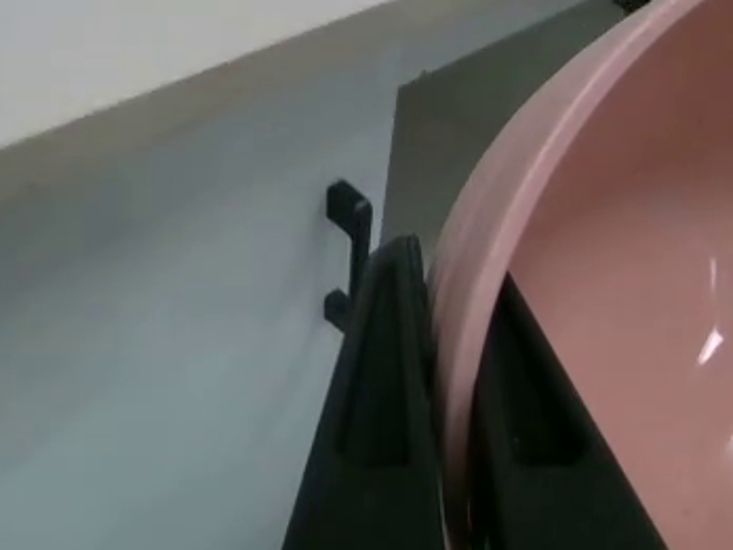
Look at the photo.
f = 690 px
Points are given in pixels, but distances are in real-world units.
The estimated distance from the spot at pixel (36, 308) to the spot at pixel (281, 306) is 14.3 centimetres.
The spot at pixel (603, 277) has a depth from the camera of 14.4 centimetres.
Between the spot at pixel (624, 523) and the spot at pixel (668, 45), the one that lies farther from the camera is the spot at pixel (668, 45).
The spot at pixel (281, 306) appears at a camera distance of 38.1 centimetres.
